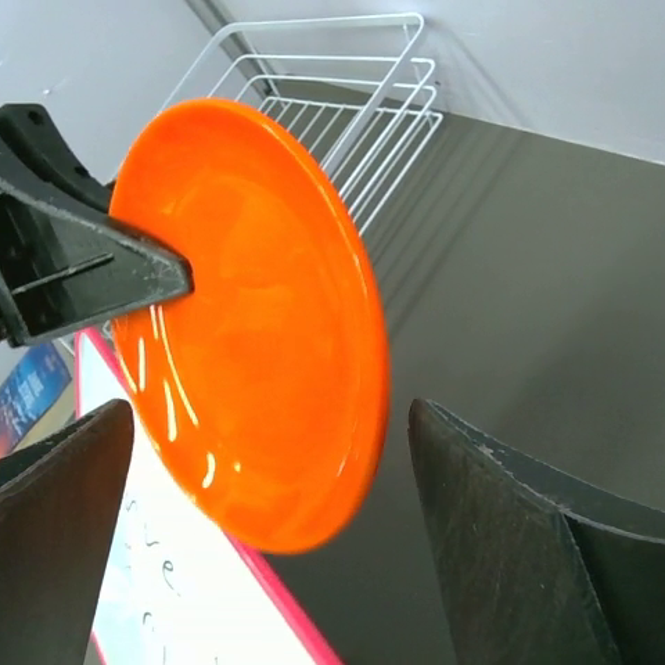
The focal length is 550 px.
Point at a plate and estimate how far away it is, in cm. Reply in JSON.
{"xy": [255, 305], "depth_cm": 19.0}
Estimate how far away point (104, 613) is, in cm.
40.7
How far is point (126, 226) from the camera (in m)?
0.213
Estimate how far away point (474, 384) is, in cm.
39.7
